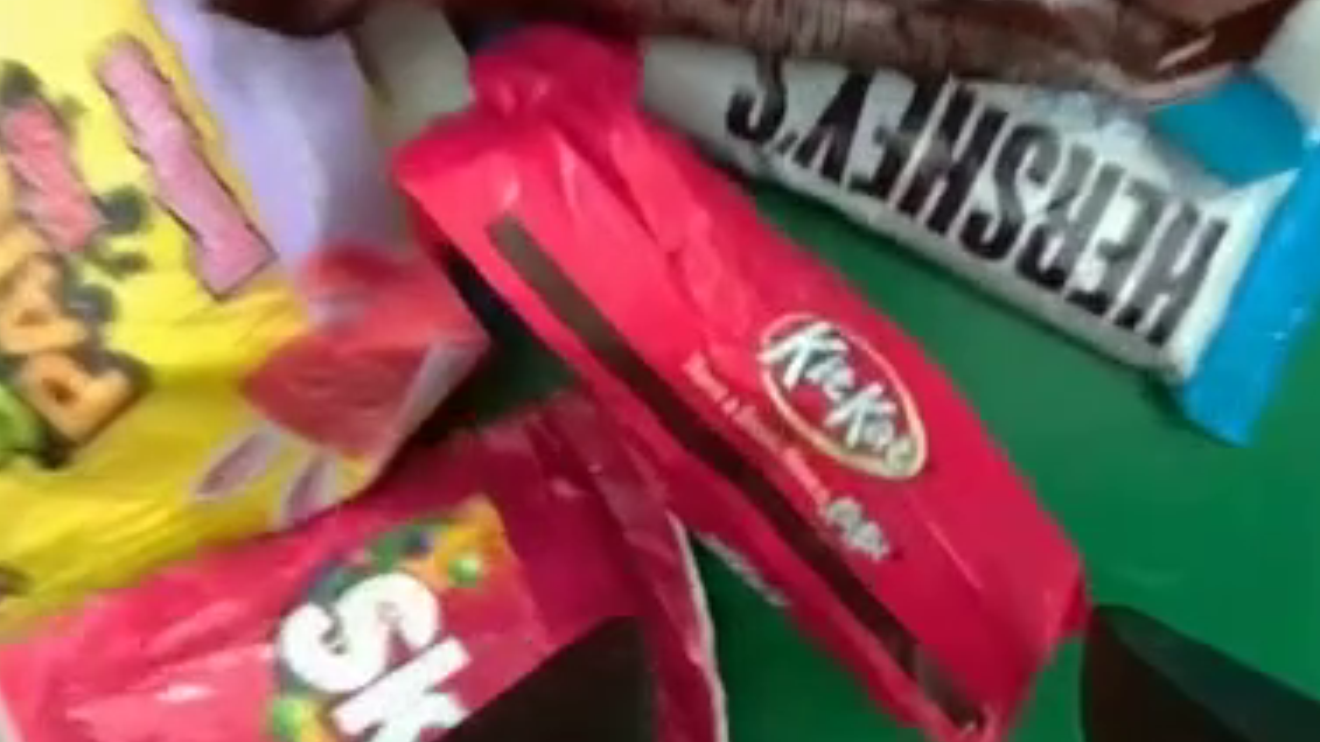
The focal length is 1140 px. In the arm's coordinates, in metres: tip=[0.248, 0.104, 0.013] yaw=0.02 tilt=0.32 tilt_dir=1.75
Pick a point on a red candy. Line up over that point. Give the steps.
Red candy: at (807, 435)
Where the gripper would land: (861, 683)
Gap right in the image ≈ -0.006 m
Gap up in the image ≈ 0.023 m
Image right, in the arm's axes = (cos(yaw), sin(yaw)) = (cos(0.02), sin(0.02)) = (1.000, 0.020)
Image up, in the arm's axes = (-sin(yaw), cos(yaw)) = (-0.020, 1.000)
Move = gap right × image right + gap up × image up = -0.006 × (1.000, 0.020) + 0.023 × (-0.020, 1.000) = (-0.006, 0.023) m
Target = tip + move = (0.248, 0.104) + (-0.006, 0.023) = (0.242, 0.127) m
Distance to move = √((-0.006)² + 0.023²) = 0.024 m
Lined up before the move (within 0.02 m)? 0.024 ≥ 0.02, so no
